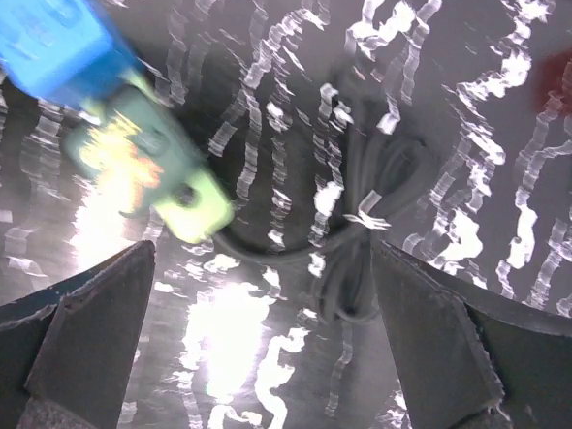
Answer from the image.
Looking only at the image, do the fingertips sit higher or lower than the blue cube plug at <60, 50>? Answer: Lower.
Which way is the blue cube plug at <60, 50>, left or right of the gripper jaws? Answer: left
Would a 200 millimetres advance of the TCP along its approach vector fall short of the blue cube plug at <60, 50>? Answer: No.
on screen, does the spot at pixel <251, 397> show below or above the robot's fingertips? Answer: Below.
